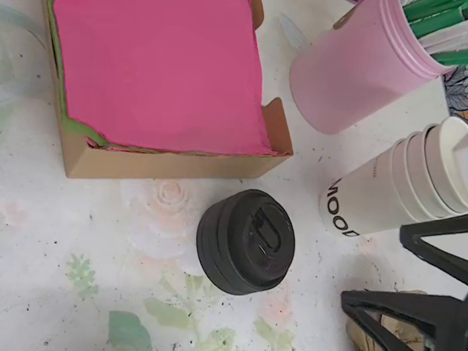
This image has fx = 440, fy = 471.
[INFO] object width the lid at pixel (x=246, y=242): 9.6 centimetres
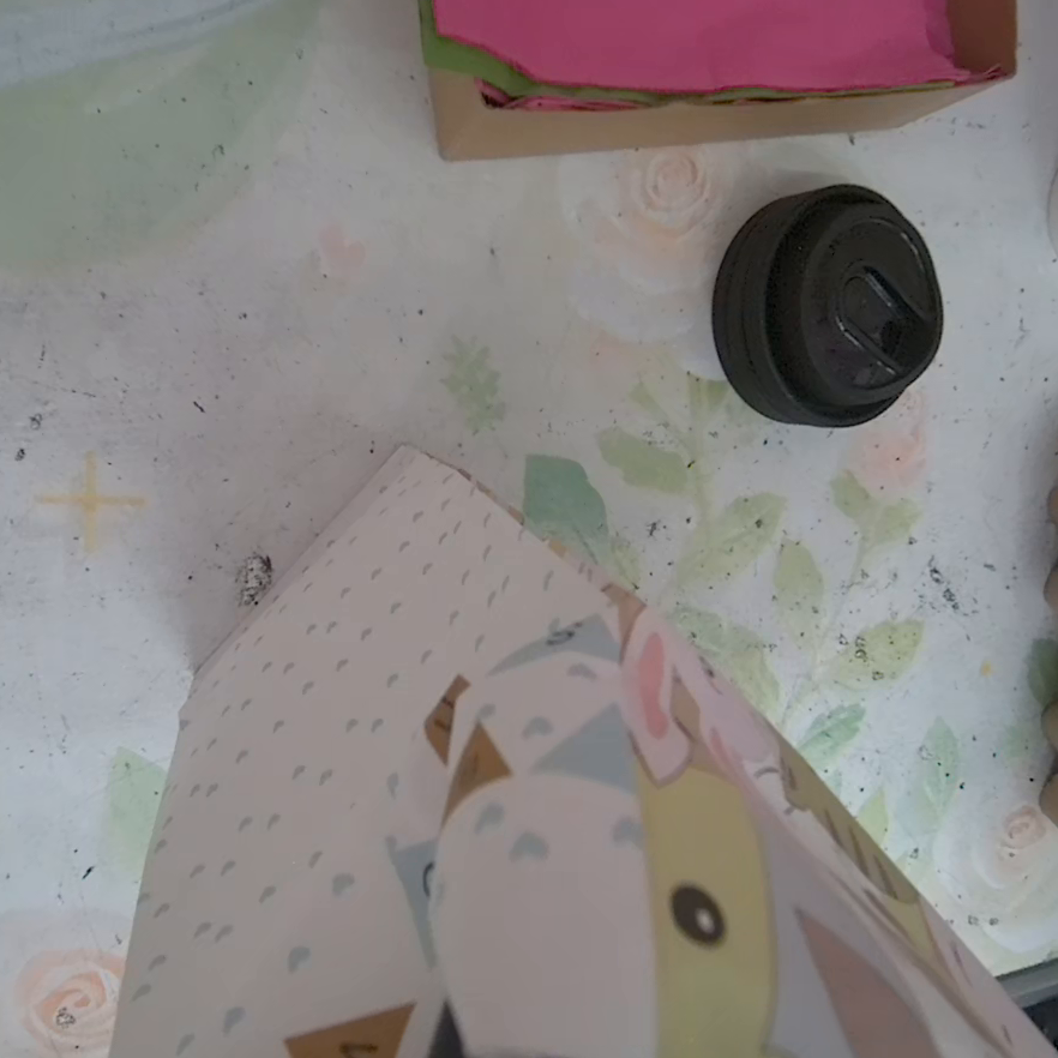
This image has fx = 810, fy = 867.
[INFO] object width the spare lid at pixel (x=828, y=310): 9.2 centimetres
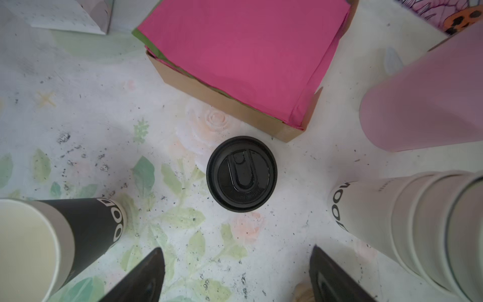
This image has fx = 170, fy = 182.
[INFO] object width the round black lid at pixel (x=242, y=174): 8.8 centimetres
